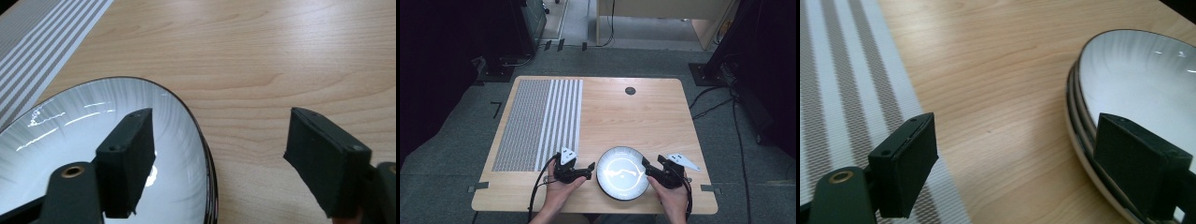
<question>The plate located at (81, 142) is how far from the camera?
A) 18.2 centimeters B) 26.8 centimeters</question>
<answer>A</answer>
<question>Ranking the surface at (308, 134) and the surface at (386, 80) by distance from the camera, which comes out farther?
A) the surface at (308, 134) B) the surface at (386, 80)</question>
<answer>B</answer>
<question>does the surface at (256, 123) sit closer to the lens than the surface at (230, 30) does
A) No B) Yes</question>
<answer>B</answer>
